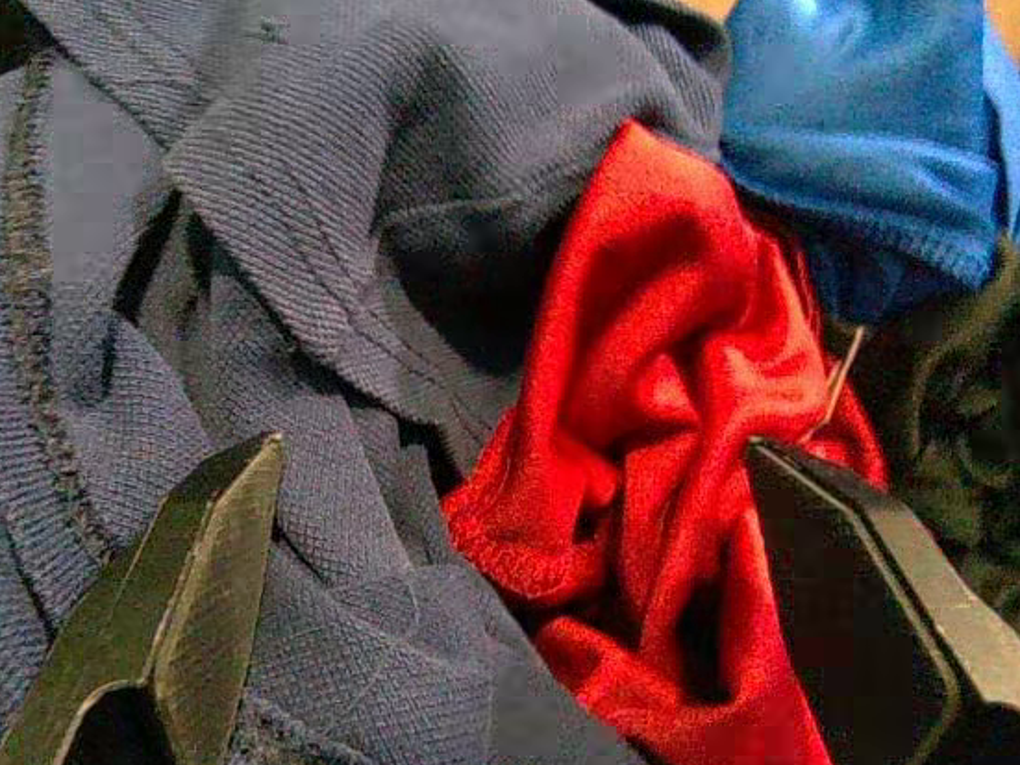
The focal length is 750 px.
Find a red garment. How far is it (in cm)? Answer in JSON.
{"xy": [654, 410], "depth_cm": 13.7}
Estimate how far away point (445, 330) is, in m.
0.146
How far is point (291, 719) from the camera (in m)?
0.090
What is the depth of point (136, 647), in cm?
6.4
